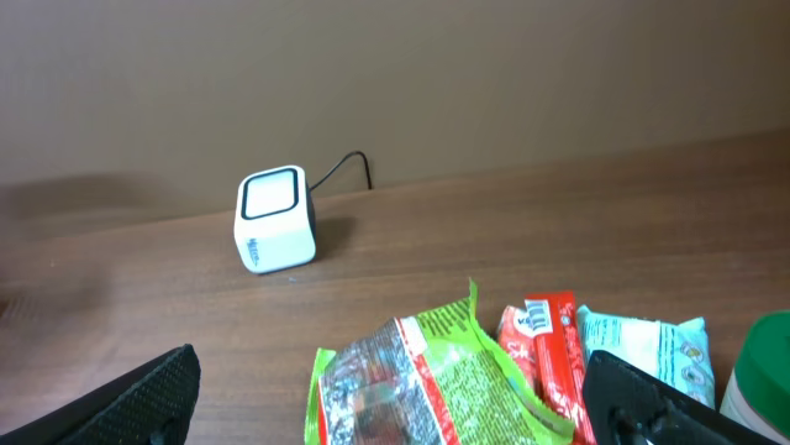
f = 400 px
Question: Side of the green lid with respect to the end effector: left or right?
[A] right [B] left
Answer: [A] right

Question: How far away from the fingertips is the white barcode scanner?
[A] 338.8 cm [B] 81.7 cm [C] 40.1 cm [D] 166.3 cm
Answer: [C] 40.1 cm

Question: How much distance separates the camera from the green lid?
[A] 16.7 cm [B] 29.1 cm [C] 9.6 cm [D] 50.7 cm
Answer: [A] 16.7 cm

